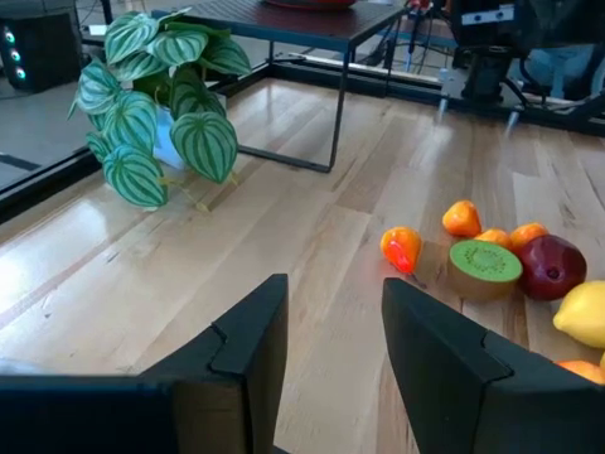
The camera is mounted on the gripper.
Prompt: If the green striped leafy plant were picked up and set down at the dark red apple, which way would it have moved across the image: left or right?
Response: Right

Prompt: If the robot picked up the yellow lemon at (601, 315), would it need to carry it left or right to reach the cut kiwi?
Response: Left

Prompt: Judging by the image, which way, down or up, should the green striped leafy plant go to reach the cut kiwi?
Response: Down

